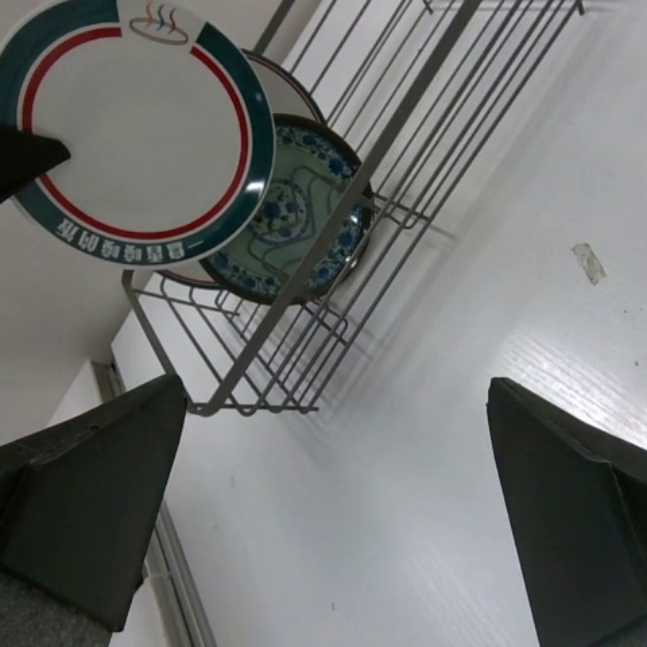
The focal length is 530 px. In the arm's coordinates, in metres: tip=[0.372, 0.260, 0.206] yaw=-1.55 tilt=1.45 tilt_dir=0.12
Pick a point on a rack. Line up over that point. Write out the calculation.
Rack: at (437, 54)
Spot straight below the gripper: (578, 498)
Offset right in the image ≈ 0.010 m, ignoring height (the point only appears left of the landing spot because of the viewpoint)
Offset up in the image ≈ 0.233 m
Image right, in the arm's axes = (cos(yaw), sin(yaw)) = (cos(-1.55), sin(-1.55)) = (0.021, -1.000)
Image up, in the arm's axes = (-sin(yaw), cos(yaw)) = (1.000, 0.021)
Move = offset right × image right + offset up × image up = 0.010 × (0.021, -1.000) + 0.233 × (1.000, 0.021) = (0.233, -0.005) m
Target = tip + move = (0.372, 0.260) + (0.233, -0.005) = (0.605, 0.255) m
Length of the move = √(0.233² + (-0.005)²) = 0.233 m
Lined up before moving (within 0.02 m)? 0.233 ≥ 0.02, so no
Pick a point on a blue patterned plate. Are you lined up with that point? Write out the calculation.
Blue patterned plate: at (317, 165)
Spot straight below the gripper: (578, 498)
Offset right in the image ≈ -0.124 m
Offset up in the image ≈ 0.261 m
Image right, in the arm's axes = (cos(yaw), sin(yaw)) = (cos(-1.55), sin(-1.55)) = (0.021, -1.000)
Image up, in the arm's axes = (-sin(yaw), cos(yaw)) = (1.000, 0.021)
Move = offset right × image right + offset up × image up = -0.124 × (0.021, -1.000) + 0.261 × (1.000, 0.021) = (0.258, 0.129) m
Target = tip + move = (0.372, 0.260) + (0.258, 0.129) = (0.630, 0.389) m
Length of the move = √(0.258² + 0.129²) = 0.288 m
Lined up (within 0.02 m)? 0.288 ≥ 0.02, so no
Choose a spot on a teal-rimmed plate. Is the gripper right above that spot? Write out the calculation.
Teal-rimmed plate: at (155, 101)
Spot straight below the gripper: (578, 498)
Offset right in the image ≈ -0.149 m
Offset up in the image ≈ 0.238 m
Image right, in the arm's axes = (cos(yaw), sin(yaw)) = (cos(-1.55), sin(-1.55)) = (0.021, -1.000)
Image up, in the arm's axes = (-sin(yaw), cos(yaw)) = (1.000, 0.021)
Move = offset right × image right + offset up × image up = -0.149 × (0.021, -1.000) + 0.238 × (1.000, 0.021) = (0.235, 0.154) m
Target = tip + move = (0.372, 0.260) + (0.235, 0.154) = (0.607, 0.414) m
Length of the move = √(0.235² + 0.154²) = 0.281 m
Lined up (within 0.02 m)? 0.281 ≥ 0.02, so no
